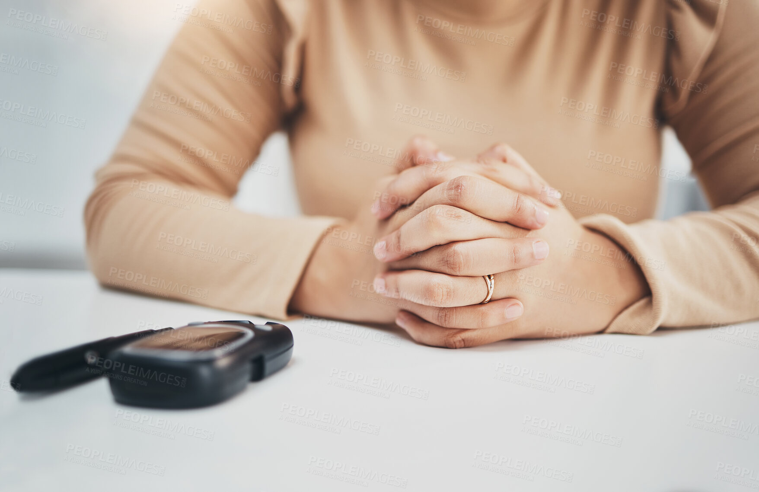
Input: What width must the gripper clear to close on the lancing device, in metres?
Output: 0.016
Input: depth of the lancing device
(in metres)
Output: 0.238
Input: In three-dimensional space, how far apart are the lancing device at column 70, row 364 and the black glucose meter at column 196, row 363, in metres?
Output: 0.067
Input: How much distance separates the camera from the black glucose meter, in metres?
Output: 0.217
